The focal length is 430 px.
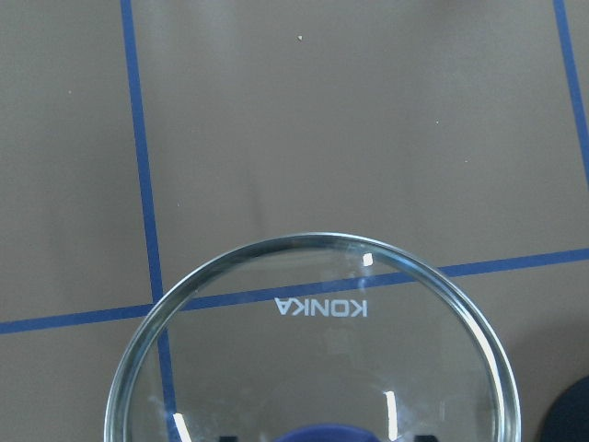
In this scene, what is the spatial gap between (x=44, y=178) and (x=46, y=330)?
137 millimetres

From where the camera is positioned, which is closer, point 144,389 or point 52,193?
point 144,389

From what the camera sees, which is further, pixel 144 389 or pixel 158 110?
pixel 158 110

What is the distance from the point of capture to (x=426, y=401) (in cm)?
22.3

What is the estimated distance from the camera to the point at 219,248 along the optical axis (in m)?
0.38

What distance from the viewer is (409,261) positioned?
204 millimetres

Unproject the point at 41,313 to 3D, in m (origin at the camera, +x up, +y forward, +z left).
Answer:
(-0.081, 0.382, 0.226)

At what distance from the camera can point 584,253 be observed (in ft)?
1.26

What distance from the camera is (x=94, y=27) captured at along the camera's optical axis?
39.3 cm

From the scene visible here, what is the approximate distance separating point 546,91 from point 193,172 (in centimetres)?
33.0

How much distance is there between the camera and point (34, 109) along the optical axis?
1.280 ft

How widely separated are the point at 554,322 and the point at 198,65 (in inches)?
15.59

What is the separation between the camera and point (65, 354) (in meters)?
0.38

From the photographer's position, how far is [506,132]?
388 mm

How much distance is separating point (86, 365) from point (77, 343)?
20 millimetres

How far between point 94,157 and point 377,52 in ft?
0.90

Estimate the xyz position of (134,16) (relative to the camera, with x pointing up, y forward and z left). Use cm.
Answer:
(19.1, 39.4, 14.7)

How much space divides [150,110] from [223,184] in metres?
0.10

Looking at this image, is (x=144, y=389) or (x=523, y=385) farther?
(x=523, y=385)

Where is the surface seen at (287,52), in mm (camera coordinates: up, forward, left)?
(157, 392, 6)

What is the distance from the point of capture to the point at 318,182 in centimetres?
38.7
